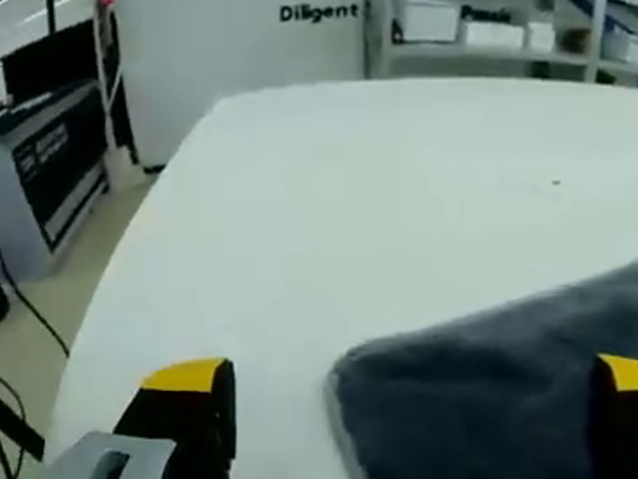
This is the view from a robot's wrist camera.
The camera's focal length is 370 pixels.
Input: Could you work out the distance between the white tabletop seen at x=367, y=204 and the point at x=267, y=33? Use a full sentence.
Output: The distance of the white tabletop seen at x=367, y=204 from the point at x=267, y=33 is about 226.7 centimetres.
Input: Give me the range from the camera to the dark grey towel seen at x=542, y=388. Use a full sentence.
Output: The distance from the camera to the dark grey towel seen at x=542, y=388 comes out to 16.1 centimetres.
Input: Let me know the depth of the point at x=277, y=251. Use a full sentence.
Output: Measured from the camera, the point at x=277, y=251 is 30.3 centimetres away.
Input: what depth is the white tabletop seen at x=367, y=204 at
Use a full sentence.
Output: From the viewpoint of this photo, the white tabletop seen at x=367, y=204 is 35.0 centimetres away.
Input: Estimate how far from the lens the point at x=286, y=291 is. Use a full sentence.
Output: In camera coordinates, the point at x=286, y=291 has a depth of 26.4 centimetres.
